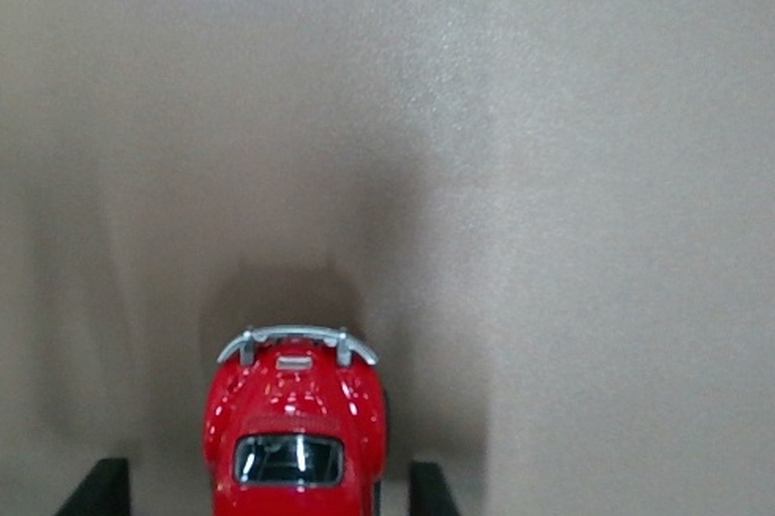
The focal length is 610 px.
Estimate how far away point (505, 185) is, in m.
0.149
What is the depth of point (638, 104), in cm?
14.4
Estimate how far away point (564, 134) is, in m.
0.147
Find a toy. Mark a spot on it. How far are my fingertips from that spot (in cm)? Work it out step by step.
Where the fingertips would meet: at (274, 488), depth ≈ 16.4 cm
Toy: at (295, 441), depth ≈ 12.5 cm
Ahead = object depth - fingertip depth = 12.5 - 16.4 = -3.9 cm
Right of the fingertips ≈ 0.7 cm
Down from the fingertips ≈ -2.4 cm
Total distance = √(ahead² + right² + down²) = √((-3.9)² + 0.7² + (-2.4)²) = 4.6 cm
